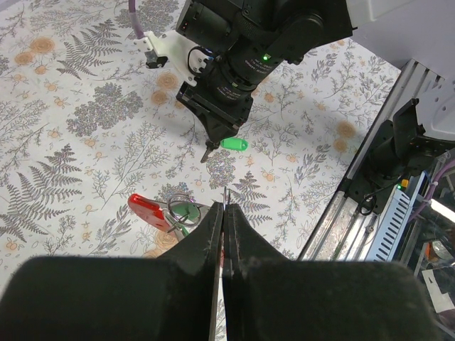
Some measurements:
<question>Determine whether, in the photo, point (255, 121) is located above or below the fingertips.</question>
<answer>In the photo, point (255, 121) is above the fingertips.</answer>
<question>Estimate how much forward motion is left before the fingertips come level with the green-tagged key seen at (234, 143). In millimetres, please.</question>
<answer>The green-tagged key seen at (234, 143): 269 mm.</answer>
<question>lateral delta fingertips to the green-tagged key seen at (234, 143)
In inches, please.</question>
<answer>It comes to 0.6 in right.</answer>
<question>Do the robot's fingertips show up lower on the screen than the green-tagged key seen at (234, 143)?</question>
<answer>Yes.</answer>
